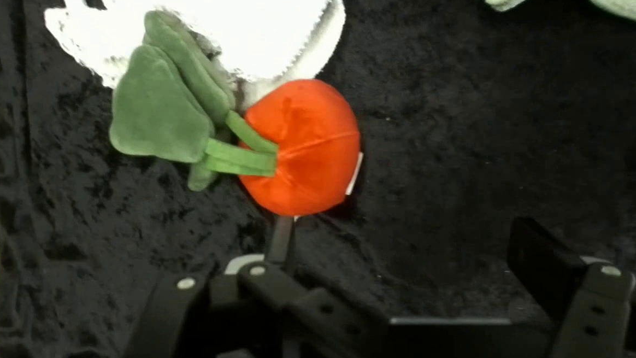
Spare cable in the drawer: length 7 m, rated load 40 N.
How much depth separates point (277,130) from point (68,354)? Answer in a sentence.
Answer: Compared with point (277,130), point (68,354) is farther from the lens by 6.1 in.
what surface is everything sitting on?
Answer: Black velvety cloth
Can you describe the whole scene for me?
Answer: A plush red-orange vegetable with green fabric leaves lies on black, velvety cloth, next to a bright white item at the top. Dark gripper parts come in from the bottom edge, with one finger near the plush. Part of something pale green shows at the top right.
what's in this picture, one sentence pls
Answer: A gripper's view of a soft red-orange toy vegetable with green leaves on dark fabric, with something white beside it.
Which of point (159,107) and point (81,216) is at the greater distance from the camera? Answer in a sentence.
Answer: Given point (159,107) and point (81,216), the farther one from the lens is point (81,216).
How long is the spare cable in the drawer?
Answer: 7 m
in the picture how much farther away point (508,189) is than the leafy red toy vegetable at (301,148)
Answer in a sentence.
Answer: From the camera, point (508,189) is more distant than the leafy red toy vegetable at (301,148) by 2.0 in.
